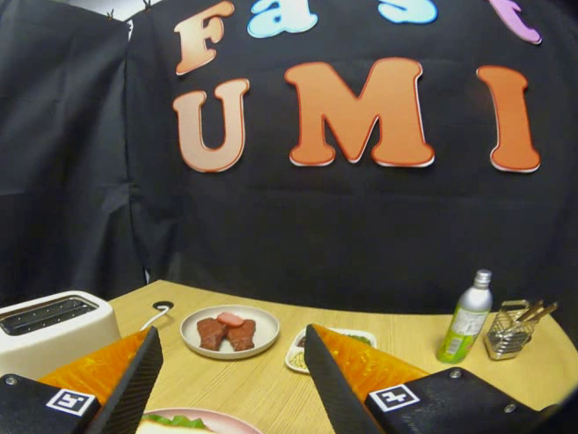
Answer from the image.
Comparing the round white plate near 230,331 with the green bottle near 467,319, the object at greater depth is the round white plate.
Of the small white tray near 296,349 and the white toaster near 41,330, the one sitting further away is the small white tray.
Looking through the camera, the surface at 211,343 is about 0.471 m away.
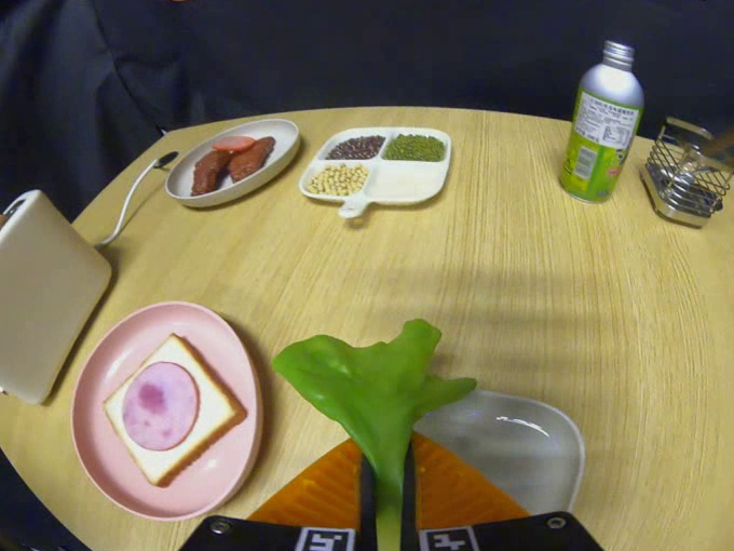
Comparing the leafy greens near 369,380 with the green bottle near 602,124, the object at greater depth is the green bottle.
Of the pink plate near 121,364 and the white tray near 526,440, the one sitting further away is the pink plate.
Looking through the camera, the round wooden table near 607,321 is about 0.227 m away.
